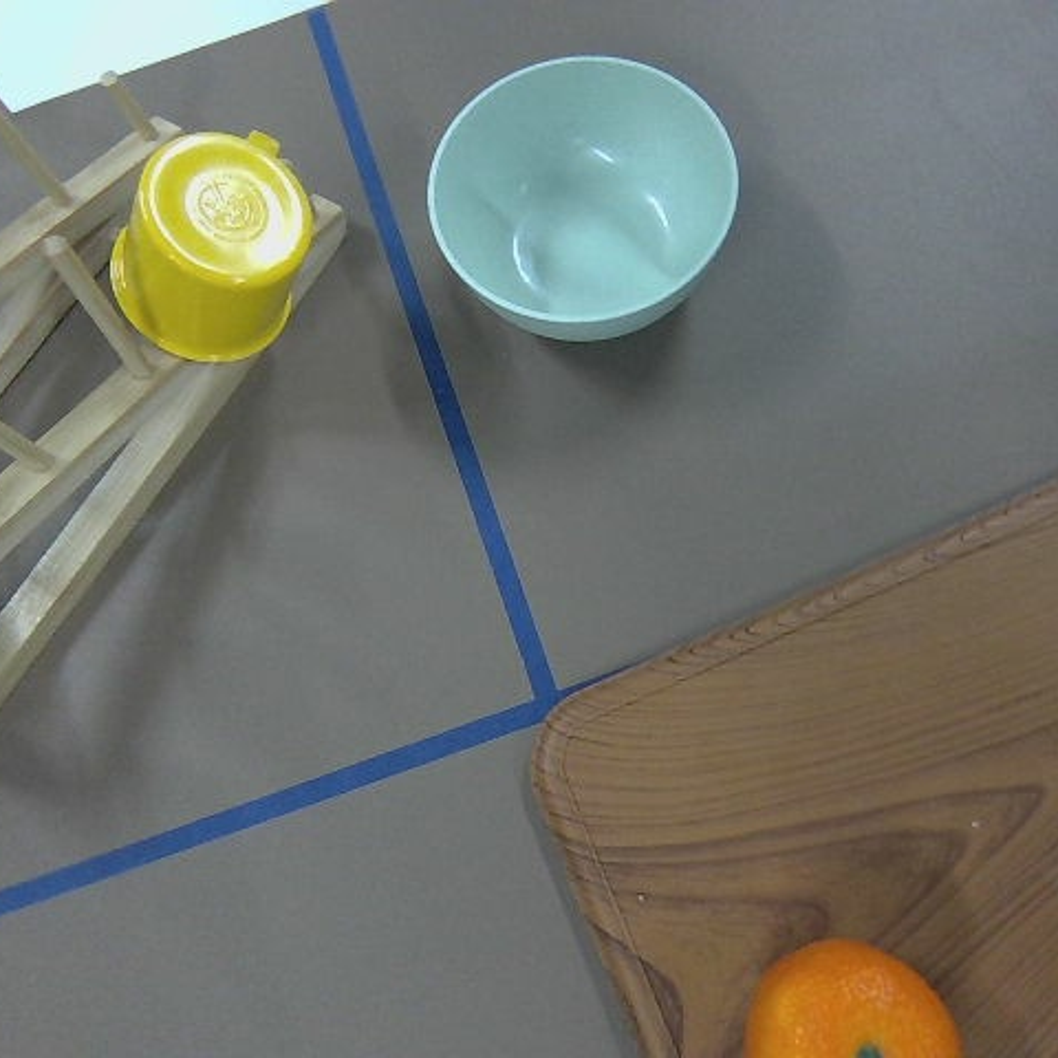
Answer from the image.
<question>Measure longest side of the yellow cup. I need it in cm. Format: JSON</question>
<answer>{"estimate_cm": 9.6}</answer>
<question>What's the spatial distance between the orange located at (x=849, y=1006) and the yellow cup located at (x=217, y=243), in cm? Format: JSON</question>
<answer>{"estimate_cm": 34.9}</answer>
